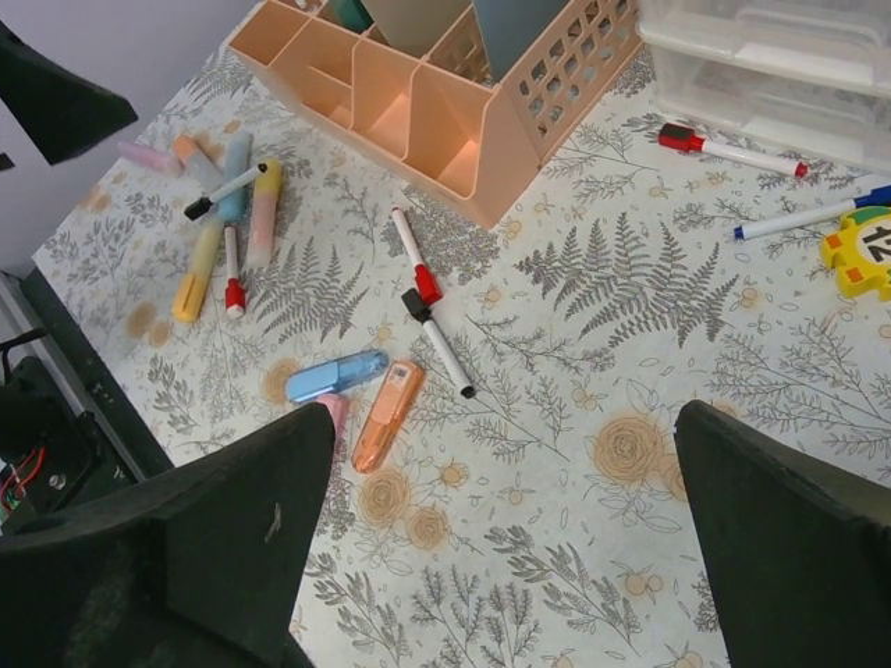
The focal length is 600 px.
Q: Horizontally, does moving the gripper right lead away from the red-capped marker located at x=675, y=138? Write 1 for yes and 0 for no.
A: 0
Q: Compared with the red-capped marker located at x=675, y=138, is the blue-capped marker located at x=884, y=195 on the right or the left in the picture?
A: right
